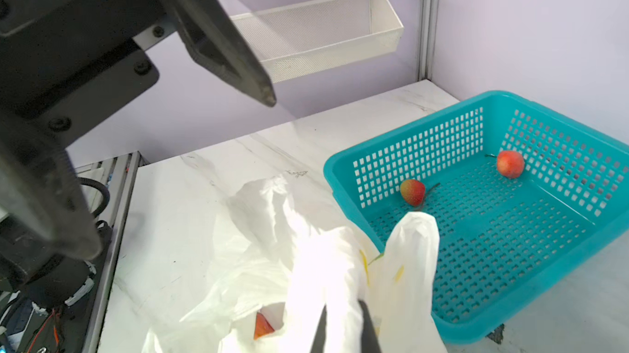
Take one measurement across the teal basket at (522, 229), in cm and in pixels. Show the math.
Physical span ≈ 27.1 cm
Edge pixels: (446, 108), (569, 272)
Span in the image = √((569 − 446)² + (272 − 108)²) = 205 px
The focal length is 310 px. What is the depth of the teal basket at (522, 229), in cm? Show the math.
Depth = focal length × physical span / span in the image = 310 × 27.1 / 205 = 41.0 cm
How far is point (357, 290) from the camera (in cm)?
8.3
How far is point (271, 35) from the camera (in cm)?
62.0
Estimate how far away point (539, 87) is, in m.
0.544
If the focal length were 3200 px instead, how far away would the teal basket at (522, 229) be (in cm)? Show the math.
Depth = focal length × physical span / span in the image = 3200 × 27.1 / 205 = 423.0 cm
